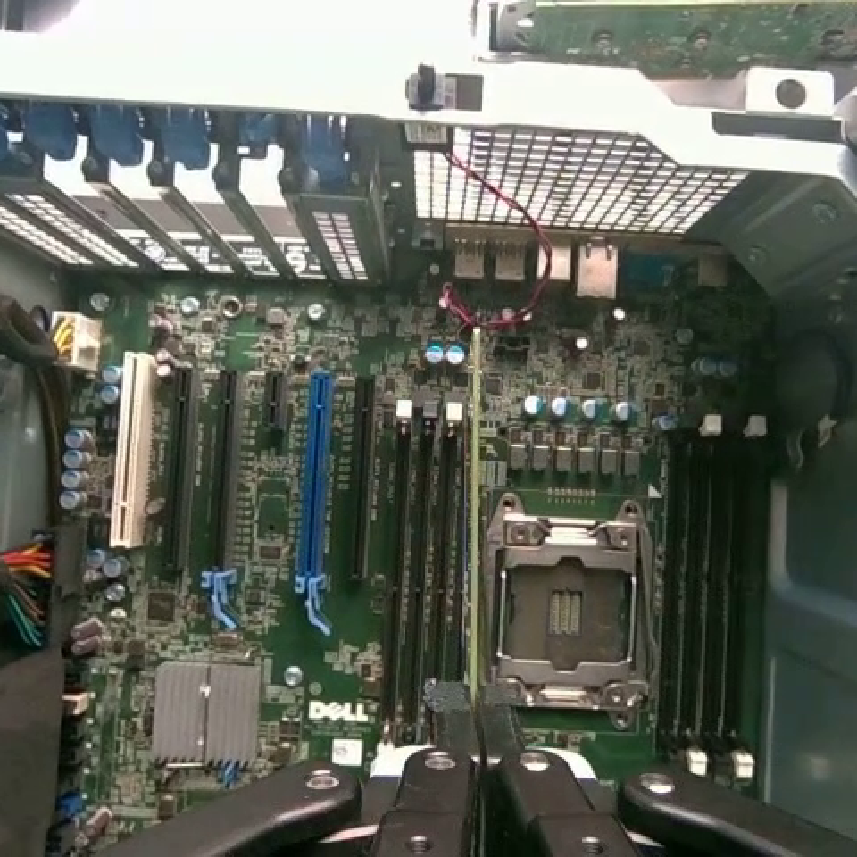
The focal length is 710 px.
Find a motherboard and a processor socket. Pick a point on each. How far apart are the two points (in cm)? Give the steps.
Motherboard: at (261, 590), depth ≈ 31.5 cm
Processor socket: at (566, 600), depth ≈ 31.5 cm
Gap across the image ≈ 13.7 cm
Depth gap = 31.5 - 31.5 = 0.0 cm
Straight-line distance = √(gap across the image² + depth gap²) = √(13.7² + 0.0²) = 13.7 cm
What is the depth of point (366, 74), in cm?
17.5
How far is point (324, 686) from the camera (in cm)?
31.4
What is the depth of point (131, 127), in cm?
20.3
